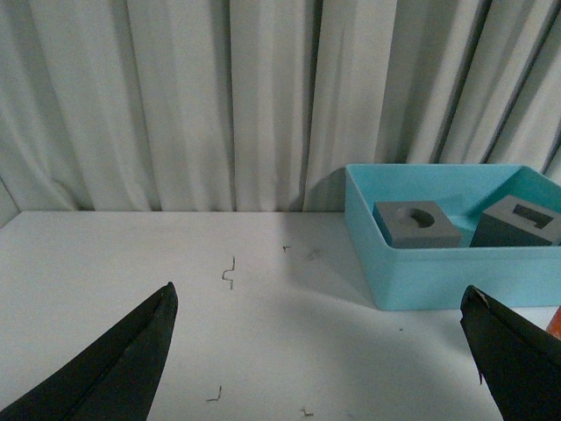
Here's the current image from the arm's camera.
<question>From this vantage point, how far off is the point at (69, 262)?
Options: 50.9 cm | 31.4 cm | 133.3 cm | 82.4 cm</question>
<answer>50.9 cm</answer>
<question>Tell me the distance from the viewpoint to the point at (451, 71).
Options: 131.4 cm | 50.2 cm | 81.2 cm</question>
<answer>50.2 cm</answer>
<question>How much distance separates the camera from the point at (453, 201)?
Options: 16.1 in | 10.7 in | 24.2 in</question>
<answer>24.2 in</answer>
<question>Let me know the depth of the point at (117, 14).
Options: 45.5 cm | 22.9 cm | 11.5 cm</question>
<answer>45.5 cm</answer>
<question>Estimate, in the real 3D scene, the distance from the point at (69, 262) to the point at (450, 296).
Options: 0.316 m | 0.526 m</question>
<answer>0.526 m</answer>
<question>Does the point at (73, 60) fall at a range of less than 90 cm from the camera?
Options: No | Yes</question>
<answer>Yes</answer>
